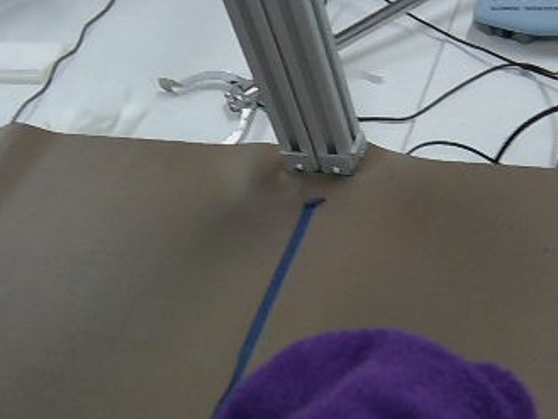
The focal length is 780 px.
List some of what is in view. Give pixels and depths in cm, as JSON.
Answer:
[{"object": "aluminium post", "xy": [267, 4], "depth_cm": 53.7}]

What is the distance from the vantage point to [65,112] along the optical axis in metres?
1.019

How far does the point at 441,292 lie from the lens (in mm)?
545

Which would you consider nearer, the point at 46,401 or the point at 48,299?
the point at 46,401

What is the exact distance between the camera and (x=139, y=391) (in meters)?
0.563

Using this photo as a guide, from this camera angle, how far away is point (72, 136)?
31.38 inches

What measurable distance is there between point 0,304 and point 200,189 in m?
0.196

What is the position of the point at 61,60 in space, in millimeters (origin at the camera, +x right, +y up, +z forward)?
(-303, 208, 1106)

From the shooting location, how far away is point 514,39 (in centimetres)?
85.9

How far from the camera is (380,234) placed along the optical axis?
23.41 inches

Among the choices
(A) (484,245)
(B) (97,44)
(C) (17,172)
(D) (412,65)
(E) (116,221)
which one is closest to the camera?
(A) (484,245)

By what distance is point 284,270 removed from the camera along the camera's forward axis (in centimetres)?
59.9

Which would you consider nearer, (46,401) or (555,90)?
(46,401)

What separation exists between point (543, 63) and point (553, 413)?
46.3 cm

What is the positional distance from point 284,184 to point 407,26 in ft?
1.201

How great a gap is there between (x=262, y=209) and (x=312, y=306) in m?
0.113

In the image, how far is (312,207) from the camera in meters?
0.633

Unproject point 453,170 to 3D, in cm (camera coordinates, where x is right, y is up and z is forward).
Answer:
(13.7, 3.0, 61.6)
